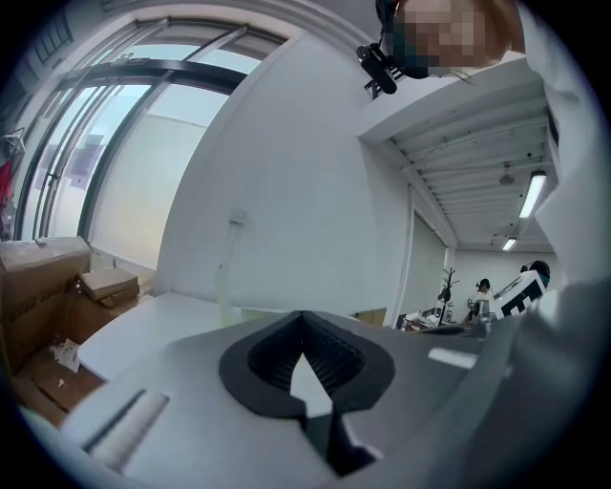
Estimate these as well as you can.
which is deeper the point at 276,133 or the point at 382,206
The point at 382,206
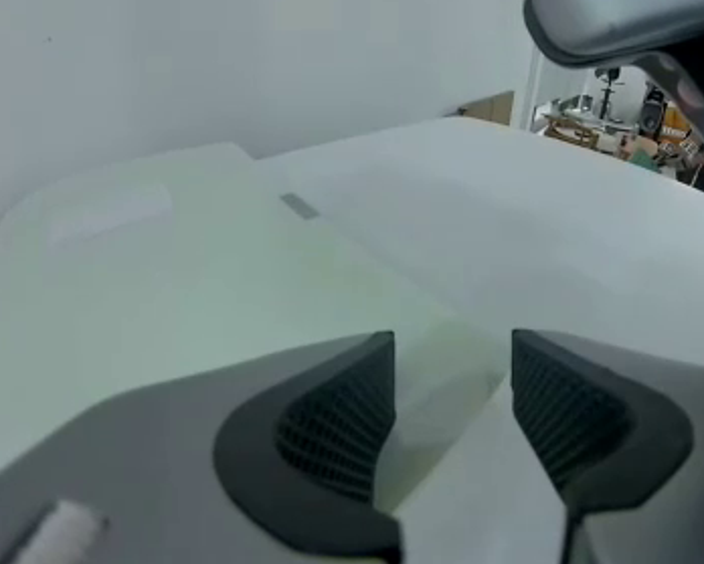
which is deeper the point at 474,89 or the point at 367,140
The point at 474,89
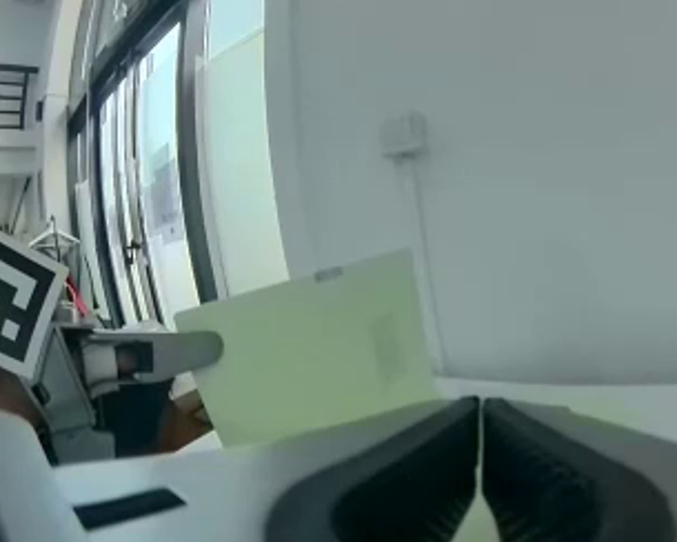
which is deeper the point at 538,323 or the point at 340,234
The point at 340,234
